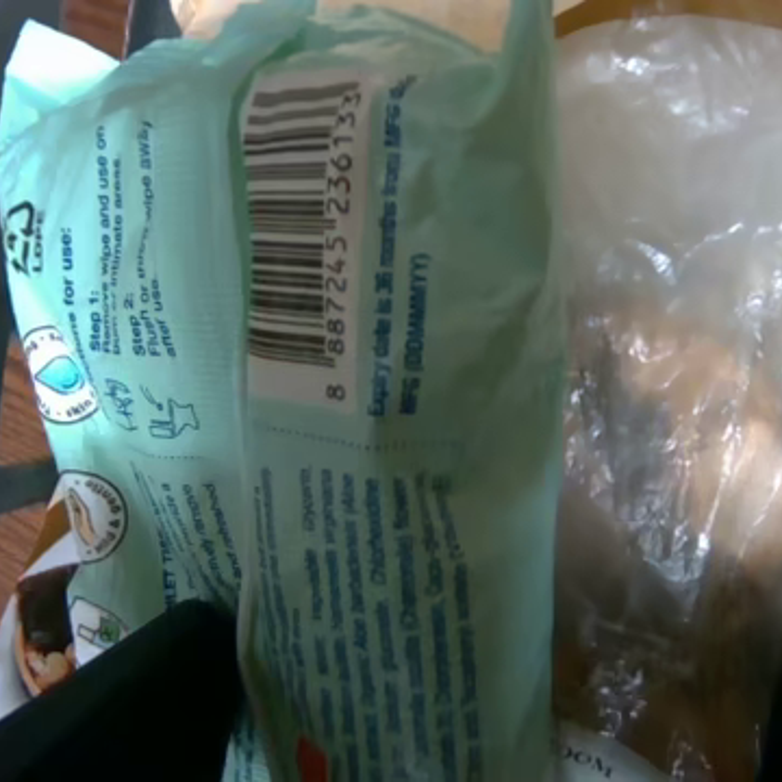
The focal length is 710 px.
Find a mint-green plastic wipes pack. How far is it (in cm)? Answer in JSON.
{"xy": [274, 185], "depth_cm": 6.9}
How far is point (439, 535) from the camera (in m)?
0.071
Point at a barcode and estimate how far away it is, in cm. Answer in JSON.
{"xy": [298, 129], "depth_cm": 6.8}
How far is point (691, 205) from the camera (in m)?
0.092
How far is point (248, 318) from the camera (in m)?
0.072
